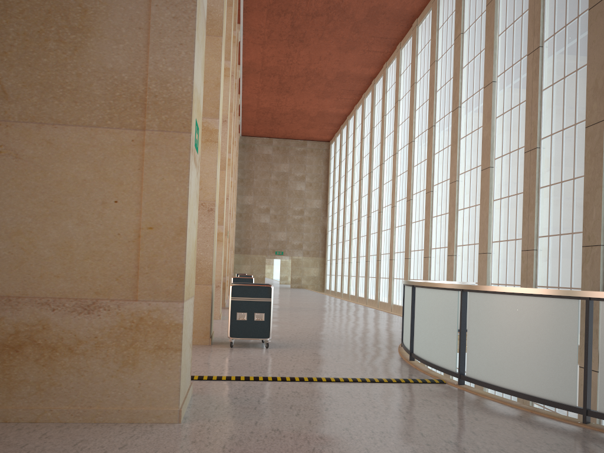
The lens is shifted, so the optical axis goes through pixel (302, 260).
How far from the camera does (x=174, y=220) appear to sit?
634 centimetres

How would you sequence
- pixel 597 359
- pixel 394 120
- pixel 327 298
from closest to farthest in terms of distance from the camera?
pixel 597 359
pixel 394 120
pixel 327 298

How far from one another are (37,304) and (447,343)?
6.77 m

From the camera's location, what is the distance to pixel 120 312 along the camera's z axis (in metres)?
6.25

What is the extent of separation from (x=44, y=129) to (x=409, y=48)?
30922 mm

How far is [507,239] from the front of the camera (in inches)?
780

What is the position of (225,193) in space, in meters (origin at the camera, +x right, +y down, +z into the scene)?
(-2.88, -2.50, 19.51)

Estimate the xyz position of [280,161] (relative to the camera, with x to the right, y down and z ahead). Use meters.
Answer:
(-2.51, -11.51, 60.78)

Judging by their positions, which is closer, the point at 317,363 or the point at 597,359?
the point at 317,363

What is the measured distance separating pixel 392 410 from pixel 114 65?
5.76 m

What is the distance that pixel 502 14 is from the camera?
21.0 m

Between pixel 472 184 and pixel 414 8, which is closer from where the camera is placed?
pixel 472 184

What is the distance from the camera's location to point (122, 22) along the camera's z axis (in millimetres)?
6339

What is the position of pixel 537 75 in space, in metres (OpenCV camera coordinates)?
(8.12, -6.41, 18.04)

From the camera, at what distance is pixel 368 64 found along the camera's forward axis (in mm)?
38401

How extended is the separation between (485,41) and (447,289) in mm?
16667

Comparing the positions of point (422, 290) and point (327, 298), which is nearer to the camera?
point (422, 290)

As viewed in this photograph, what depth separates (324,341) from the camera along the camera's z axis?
14.3 meters

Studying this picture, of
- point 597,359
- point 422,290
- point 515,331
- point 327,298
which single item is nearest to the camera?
point 515,331

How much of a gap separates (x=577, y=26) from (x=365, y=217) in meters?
27.1

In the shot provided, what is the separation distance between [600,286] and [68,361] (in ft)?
45.3

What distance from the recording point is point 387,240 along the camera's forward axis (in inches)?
1418

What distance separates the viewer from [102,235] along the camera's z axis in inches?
247
